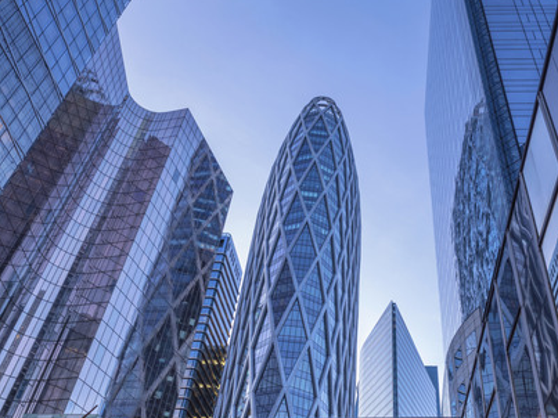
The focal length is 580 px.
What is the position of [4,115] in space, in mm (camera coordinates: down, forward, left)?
(-7428, 50276, 21446)

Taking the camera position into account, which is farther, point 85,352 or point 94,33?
point 85,352

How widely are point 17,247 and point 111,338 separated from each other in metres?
18.5

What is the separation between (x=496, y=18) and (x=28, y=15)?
4373 centimetres

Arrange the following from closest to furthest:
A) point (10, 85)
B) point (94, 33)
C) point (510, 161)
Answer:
point (510, 161), point (10, 85), point (94, 33)

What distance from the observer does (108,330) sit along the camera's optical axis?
78.1 meters

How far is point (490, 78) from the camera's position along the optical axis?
5068cm

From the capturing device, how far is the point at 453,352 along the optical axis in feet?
222

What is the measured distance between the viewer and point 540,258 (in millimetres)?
10146

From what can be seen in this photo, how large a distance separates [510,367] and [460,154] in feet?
178

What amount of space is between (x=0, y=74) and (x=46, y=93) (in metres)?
6.25

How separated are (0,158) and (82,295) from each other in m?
35.8

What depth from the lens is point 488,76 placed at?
51023mm

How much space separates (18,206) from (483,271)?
200ft

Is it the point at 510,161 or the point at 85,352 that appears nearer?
the point at 510,161

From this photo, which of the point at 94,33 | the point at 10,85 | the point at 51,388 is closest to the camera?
the point at 10,85

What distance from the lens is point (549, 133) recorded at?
9.81 metres

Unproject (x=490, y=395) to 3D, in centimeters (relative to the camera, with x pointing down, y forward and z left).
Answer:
(542, 1611, -616)

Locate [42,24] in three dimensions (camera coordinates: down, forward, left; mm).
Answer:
(-15292, 51852, 19196)

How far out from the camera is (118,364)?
79.5 metres

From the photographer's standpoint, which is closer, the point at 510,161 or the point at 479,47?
the point at 510,161

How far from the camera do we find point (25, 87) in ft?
170

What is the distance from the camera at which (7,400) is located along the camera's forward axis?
252 ft
